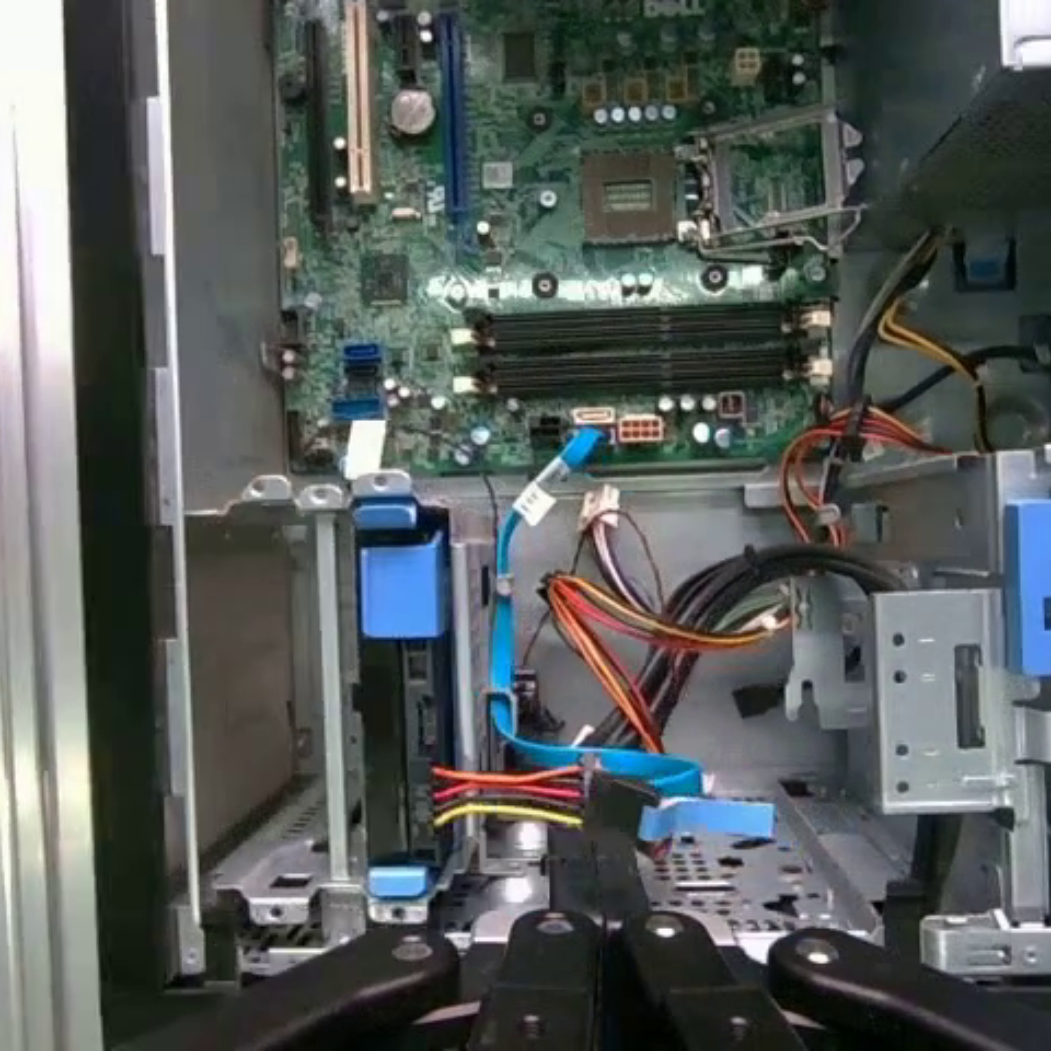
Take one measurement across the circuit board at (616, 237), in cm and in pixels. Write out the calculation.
Real span ≈ 24.5 cm
Edge pixels: (281, 237), (837, 237)
Apparent span = 837 − 281 = 556 px
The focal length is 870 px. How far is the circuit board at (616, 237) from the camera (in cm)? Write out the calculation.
Distance = focal length × real span ÷ apparent span = 870 × 24.5 ÷ 556 = 38.3 cm
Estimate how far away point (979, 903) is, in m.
0.249
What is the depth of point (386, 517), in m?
0.244
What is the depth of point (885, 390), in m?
0.387
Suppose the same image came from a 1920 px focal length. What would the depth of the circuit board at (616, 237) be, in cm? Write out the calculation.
Distance = focal length × real span ÷ apparent span = 1920 × 24.5 ÷ 556 = 84.6 cm
